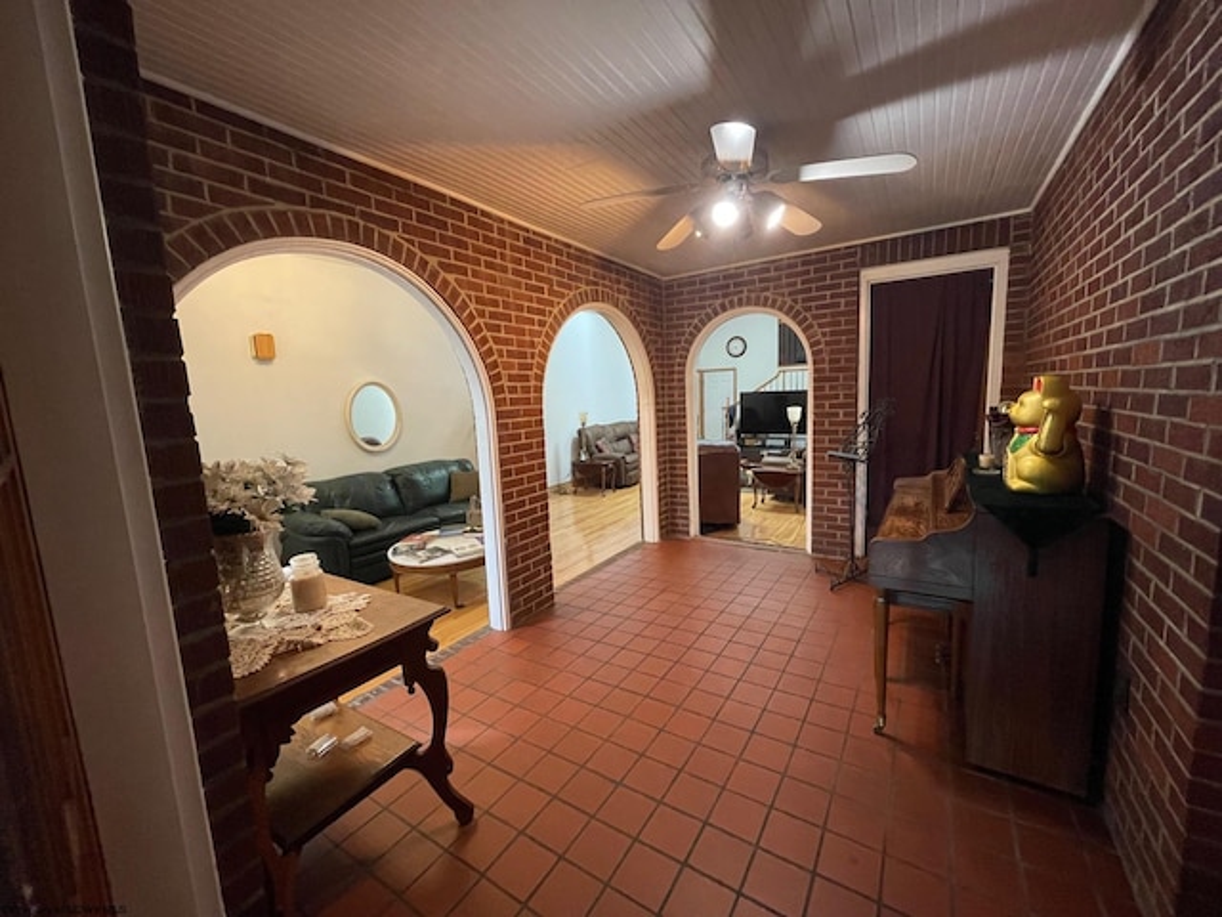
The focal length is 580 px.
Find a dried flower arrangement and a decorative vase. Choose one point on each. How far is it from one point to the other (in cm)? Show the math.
Dried flower arrangement: pixel (252, 491), depth ≈ 152.4 cm
Decorative vase: pixel (249, 572), depth ≈ 154.0 cm
Difference across the image ≈ 21.4 cm
Depth difference = 154.0 - 152.4 = 1.6 cm
Straight-line distance = √(difference across the image² + depth difference²) = √(21.4² + 1.6²) = 21.5 cm
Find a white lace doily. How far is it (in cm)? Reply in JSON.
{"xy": [294, 631], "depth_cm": 152.7}
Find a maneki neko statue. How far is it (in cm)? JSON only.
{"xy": [1045, 440], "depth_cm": 171.6}
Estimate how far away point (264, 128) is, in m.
1.95
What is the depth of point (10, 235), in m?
0.81
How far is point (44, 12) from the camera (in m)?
0.83
